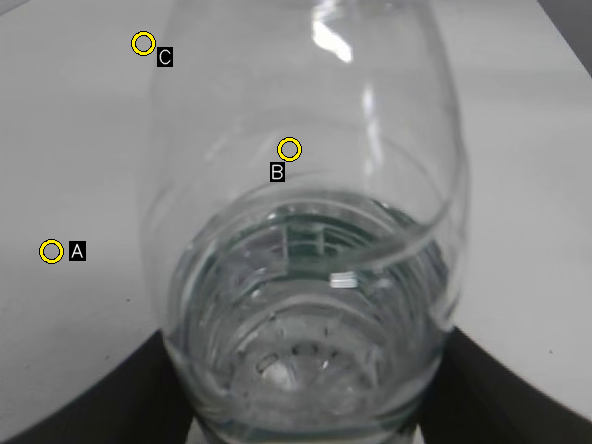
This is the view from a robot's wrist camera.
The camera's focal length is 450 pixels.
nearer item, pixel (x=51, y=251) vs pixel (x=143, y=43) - Pixel (x=51, y=251)
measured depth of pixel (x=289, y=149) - 291 millimetres
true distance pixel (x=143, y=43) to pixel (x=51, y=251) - 264 millimetres
